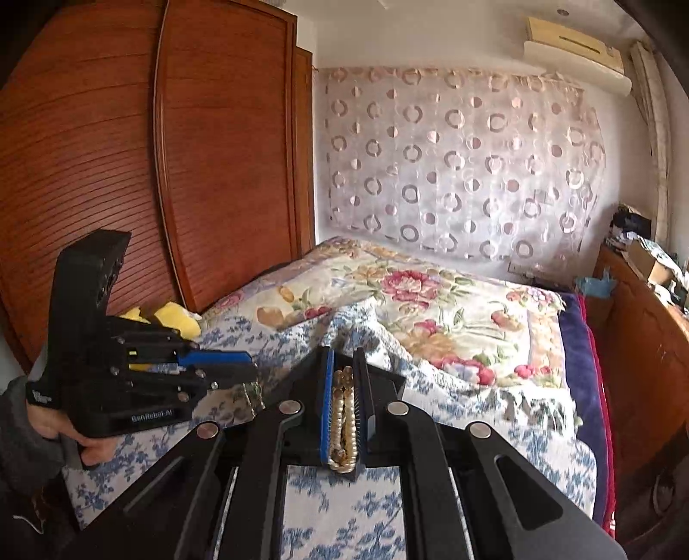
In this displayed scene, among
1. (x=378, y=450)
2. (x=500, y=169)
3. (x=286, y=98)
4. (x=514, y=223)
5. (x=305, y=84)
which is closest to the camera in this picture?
(x=378, y=450)

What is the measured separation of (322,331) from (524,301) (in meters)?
0.93

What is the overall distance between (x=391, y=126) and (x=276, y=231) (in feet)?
4.19

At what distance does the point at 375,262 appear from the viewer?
1.39 metres

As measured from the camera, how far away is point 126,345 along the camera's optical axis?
0.14m

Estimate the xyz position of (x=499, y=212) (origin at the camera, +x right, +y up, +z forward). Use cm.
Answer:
(114.8, 57.3, 164.4)

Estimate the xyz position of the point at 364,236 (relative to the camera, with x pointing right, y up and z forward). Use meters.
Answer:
(0.191, 0.475, 2.301)

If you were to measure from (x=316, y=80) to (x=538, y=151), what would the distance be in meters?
1.91

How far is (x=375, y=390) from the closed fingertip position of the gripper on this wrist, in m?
0.04

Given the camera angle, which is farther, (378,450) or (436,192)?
(436,192)

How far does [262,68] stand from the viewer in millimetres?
858

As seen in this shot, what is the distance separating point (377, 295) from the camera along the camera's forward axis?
1.10 meters

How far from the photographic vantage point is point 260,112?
38.12 inches

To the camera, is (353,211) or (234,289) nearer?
(234,289)

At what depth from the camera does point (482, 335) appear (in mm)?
856

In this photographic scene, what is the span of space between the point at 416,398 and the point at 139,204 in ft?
3.18

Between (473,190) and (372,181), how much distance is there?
81.3 centimetres

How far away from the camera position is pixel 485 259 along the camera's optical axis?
73.01 inches

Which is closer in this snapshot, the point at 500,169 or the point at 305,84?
the point at 500,169

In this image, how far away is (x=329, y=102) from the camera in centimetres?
185.9

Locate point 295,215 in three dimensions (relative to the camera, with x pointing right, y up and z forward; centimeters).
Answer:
(-26.4, 41.3, 140.7)

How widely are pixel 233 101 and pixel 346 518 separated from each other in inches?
50.35

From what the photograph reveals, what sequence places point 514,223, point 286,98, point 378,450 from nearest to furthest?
point 378,450 → point 286,98 → point 514,223

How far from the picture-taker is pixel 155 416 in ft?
0.35

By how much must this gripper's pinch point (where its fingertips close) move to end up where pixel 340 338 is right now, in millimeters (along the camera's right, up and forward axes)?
(-10, -113, 691)

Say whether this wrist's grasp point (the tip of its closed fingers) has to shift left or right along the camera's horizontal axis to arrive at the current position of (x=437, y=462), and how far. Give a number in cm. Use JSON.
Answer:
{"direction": "right", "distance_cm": 2.3}

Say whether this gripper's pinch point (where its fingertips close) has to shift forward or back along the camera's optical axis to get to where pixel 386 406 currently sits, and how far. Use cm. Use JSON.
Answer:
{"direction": "back", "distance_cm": 5.0}
